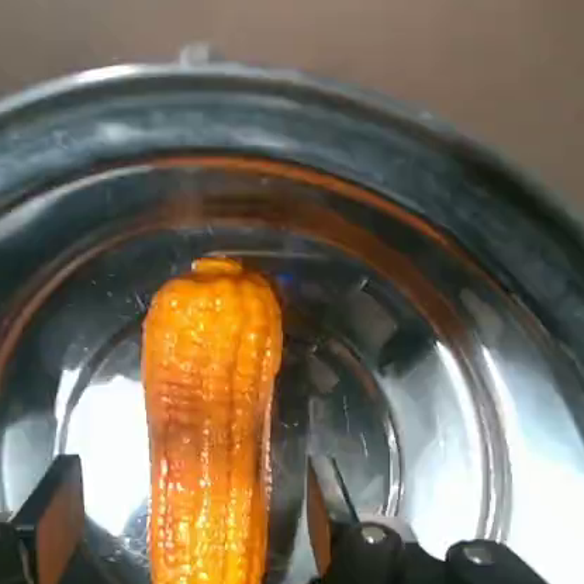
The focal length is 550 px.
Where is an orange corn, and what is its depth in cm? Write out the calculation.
Pixel: (214, 318)
Edge pixels: (151, 438), (268, 438)
Size in pixels = 268 - 151 = 117 px
Physical size ≈ 3.9 cm
Depth = focal length × physical size / size in pixels = 550 × 3.9 / 117 = 18.3 cm
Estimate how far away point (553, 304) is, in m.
0.158
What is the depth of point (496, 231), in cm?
15.3
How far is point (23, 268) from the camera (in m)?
0.200
